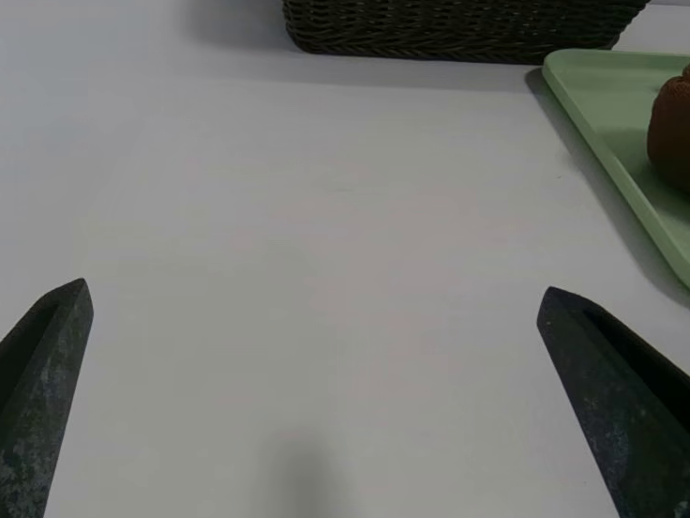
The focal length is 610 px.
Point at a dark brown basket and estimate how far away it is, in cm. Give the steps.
Location: (507, 20)
Endpoints: (287, 20), (630, 20)
Size in pixels = 630 - 287 = 343 px
Real size: about 22.9 cm
Distance = focal length * real size / size in pixels = 610 * 22.9 / 343 = 40.7 cm
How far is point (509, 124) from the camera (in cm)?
36.4
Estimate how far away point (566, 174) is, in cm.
32.6
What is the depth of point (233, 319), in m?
0.239
